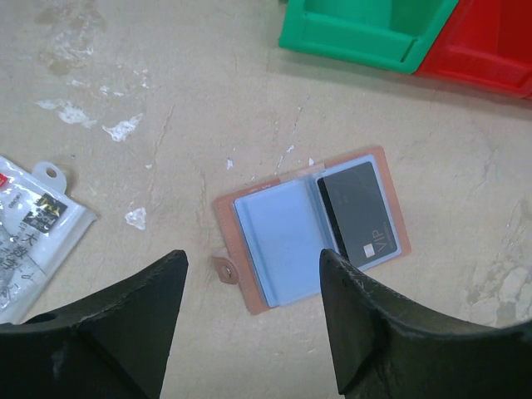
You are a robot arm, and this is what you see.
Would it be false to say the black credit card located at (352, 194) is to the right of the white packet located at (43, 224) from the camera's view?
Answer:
no
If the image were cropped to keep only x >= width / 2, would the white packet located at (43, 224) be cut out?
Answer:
yes
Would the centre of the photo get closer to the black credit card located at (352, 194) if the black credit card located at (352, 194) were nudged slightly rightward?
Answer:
no
